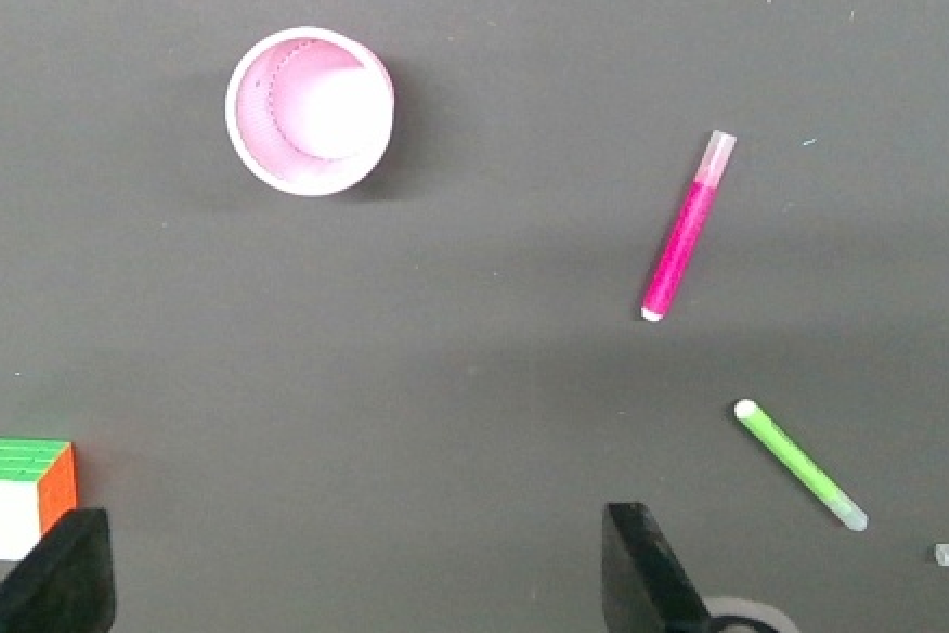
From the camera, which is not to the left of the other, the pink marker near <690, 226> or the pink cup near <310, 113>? the pink marker
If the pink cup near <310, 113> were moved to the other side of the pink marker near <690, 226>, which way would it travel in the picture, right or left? right
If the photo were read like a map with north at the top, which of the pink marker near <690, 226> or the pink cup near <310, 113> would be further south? the pink marker
